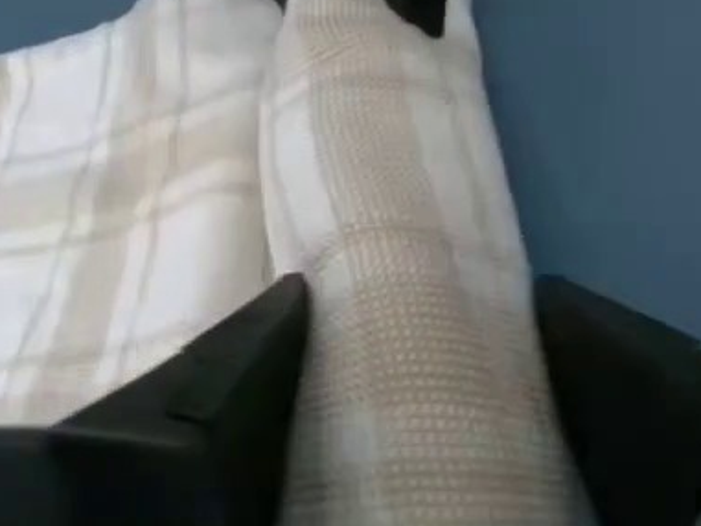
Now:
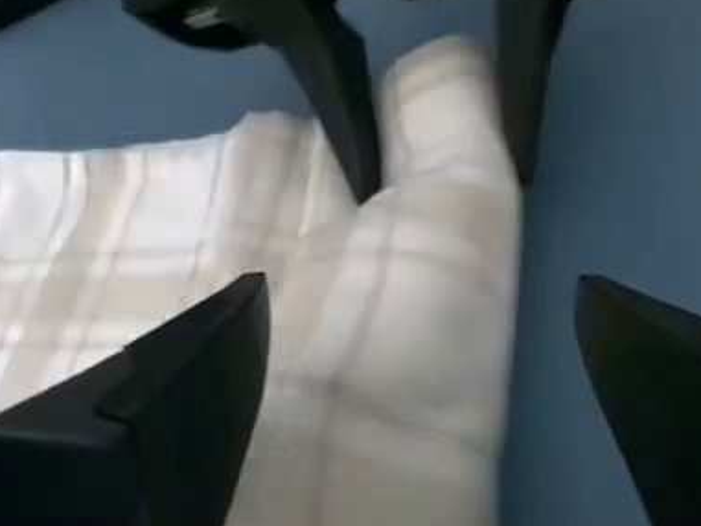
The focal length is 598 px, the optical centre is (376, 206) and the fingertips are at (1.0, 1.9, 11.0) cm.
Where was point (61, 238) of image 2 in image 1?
out of view
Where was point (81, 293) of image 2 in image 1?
out of view
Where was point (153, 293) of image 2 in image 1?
[47, 195]
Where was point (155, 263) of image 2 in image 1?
[48, 166]
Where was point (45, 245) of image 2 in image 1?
out of view
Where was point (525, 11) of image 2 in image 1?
out of view
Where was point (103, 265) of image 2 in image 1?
out of view
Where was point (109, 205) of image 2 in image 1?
out of view
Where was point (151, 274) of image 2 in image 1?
[44, 177]
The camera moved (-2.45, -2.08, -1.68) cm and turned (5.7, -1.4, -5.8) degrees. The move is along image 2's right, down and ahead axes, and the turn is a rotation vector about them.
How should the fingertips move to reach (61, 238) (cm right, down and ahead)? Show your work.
Match in image 1: out of view, so can't triangulate
Depth by eye ≈ 26.0 cm
Right of the camera = (x - centre x) × depth / focal length = (61 - 376) × 26.0 / 598 = -13.7 cm
Down from the camera = (y - centre y) × depth / focal length = (238 - 206) × 26.0 / 598 = 1.4 cm
From the fingertips = (right, down, depth) - fingertips = (-13.7, 1.4, 26.0) - (1.0, 1.9, 11.0) = (-14.7, -0.5, 15.0) cm
Between the fingers? no
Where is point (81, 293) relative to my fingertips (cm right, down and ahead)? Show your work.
Match in image 1: out of view, so can't triangulate
Depth by eye ≈ 24.3 cm
Right of the camera = (x - centre x) × depth / focal length = (81 - 376) × 24.3 / 598 = -12.0 cm
Down from the camera = (y - centre y) × depth / focal length = (293 - 206) × 24.3 / 598 = 3.5 cm
From the fingertips = (right, down, depth) - fingertips = (-12.0, 3.5, 24.3) - (1.0, 1.9, 11.0) = (-13.0, 1.6, 13.3) cm
Between the fingers? no
